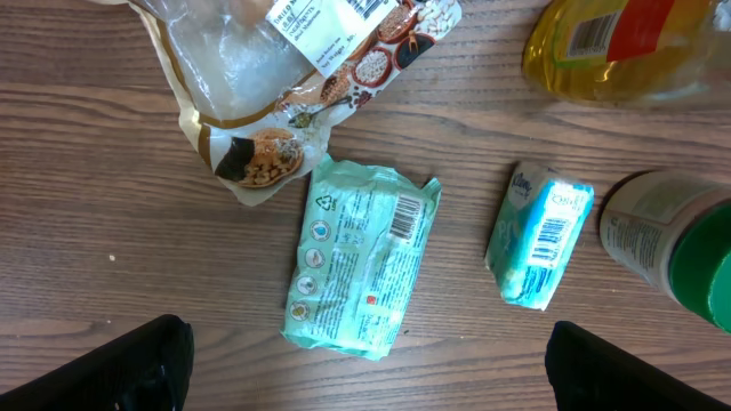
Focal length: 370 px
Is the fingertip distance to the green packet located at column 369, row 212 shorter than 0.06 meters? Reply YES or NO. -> NO
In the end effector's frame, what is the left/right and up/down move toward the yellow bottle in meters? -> right by 0.094 meters, up by 0.063 meters
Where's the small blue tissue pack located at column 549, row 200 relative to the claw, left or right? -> right
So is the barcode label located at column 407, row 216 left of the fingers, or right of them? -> right
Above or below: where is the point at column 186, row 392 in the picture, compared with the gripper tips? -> below
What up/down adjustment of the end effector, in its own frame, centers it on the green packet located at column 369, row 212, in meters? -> down by 0.027 meters
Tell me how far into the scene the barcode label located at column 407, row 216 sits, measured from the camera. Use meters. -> approximately 0.219 meters
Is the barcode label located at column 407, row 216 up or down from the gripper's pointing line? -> down
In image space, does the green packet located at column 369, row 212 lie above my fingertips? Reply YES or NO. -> YES
